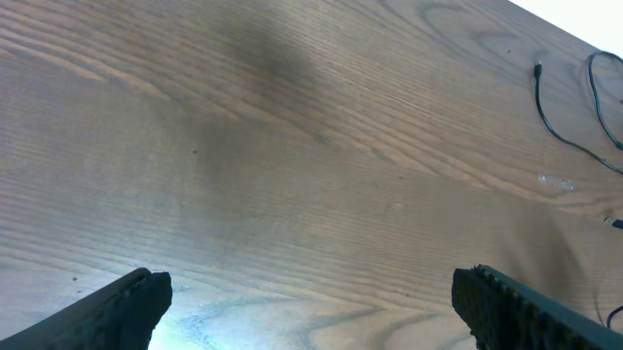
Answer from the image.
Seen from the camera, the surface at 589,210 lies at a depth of 0.53 m.
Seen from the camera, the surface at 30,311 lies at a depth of 0.26 m.
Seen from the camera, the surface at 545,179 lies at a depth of 0.51 m.
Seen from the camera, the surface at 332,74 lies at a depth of 0.40 m.
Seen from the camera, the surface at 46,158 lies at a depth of 0.28 m.
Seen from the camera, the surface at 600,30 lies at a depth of 0.58 m.
